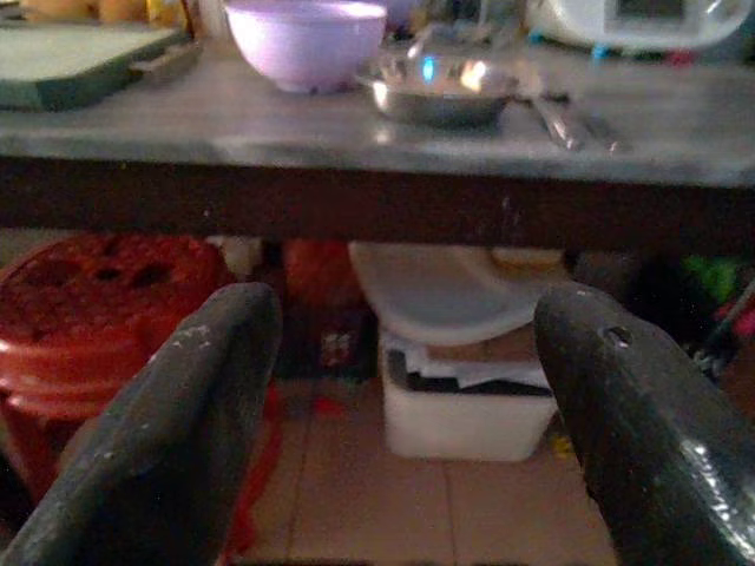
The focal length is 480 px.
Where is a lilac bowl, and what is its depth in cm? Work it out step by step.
Location: (304, 41)
Edges: (237, 46), (379, 46)
Span in the image = 379 − 237 = 142 px
True span ≈ 11.8 cm
Distance = focal length × true span ÷ span in the image = 480 × 11.8 ÷ 142 = 39.9 cm
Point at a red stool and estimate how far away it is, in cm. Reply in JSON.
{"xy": [93, 318], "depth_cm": 51.9}
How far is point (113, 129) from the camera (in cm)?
34.4
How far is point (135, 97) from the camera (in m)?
0.40
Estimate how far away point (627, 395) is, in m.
0.07
